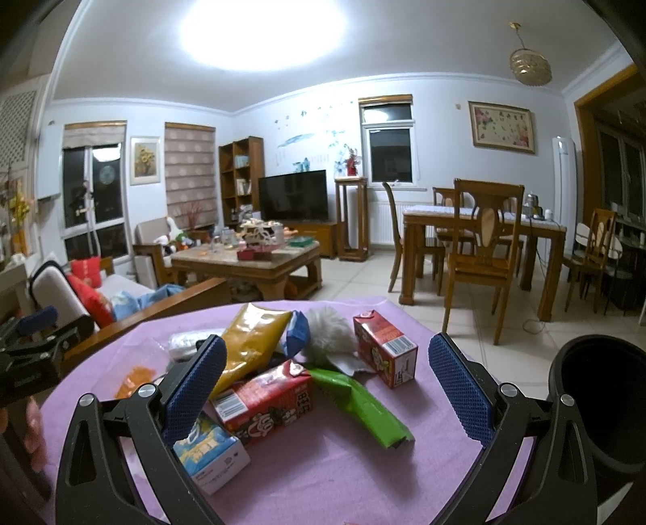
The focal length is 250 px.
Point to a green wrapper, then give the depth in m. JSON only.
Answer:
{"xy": [363, 408], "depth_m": 0.161}

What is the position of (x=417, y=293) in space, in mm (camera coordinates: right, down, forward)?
(877, 210, 2260)

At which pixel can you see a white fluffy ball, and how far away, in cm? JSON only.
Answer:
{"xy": [327, 335], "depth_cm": 24.5}

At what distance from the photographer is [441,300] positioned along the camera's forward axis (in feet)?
6.79

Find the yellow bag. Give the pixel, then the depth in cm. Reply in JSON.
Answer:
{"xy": [250, 347], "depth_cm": 20.2}

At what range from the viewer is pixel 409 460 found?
145 millimetres

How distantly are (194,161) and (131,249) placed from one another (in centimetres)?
180.5

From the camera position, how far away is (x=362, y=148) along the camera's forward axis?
335.2cm

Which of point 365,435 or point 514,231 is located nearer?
point 365,435

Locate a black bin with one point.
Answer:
[602, 408]

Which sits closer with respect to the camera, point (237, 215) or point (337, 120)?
point (337, 120)

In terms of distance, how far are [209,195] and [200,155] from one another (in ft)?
2.43

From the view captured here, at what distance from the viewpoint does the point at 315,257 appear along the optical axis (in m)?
2.29

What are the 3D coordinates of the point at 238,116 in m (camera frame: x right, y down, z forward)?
(-1.646, -2.933, 3.887)

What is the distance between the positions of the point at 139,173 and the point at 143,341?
3.58 m

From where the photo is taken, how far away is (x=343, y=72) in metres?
2.79

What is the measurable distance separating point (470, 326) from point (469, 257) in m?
0.56

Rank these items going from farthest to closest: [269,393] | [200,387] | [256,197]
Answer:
[256,197] > [269,393] > [200,387]

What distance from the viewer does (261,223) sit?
7.841 feet

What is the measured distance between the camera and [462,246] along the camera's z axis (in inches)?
104.20

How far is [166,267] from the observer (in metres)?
2.34
